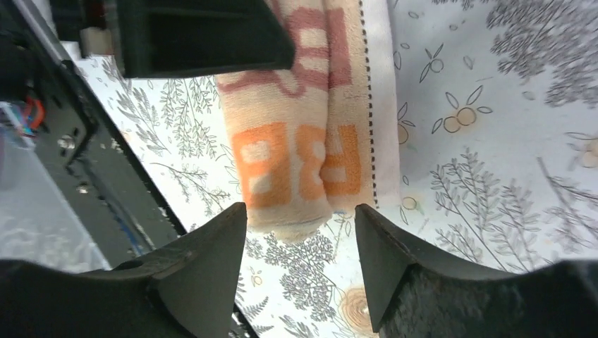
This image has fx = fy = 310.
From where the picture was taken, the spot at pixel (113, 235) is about 31 cm away.
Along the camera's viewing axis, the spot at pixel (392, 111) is 17 cm out.
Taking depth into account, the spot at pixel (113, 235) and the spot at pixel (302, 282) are 21 cm apart.
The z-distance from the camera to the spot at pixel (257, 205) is 16 cm.
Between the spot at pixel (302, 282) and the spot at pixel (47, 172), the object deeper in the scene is the spot at pixel (47, 172).
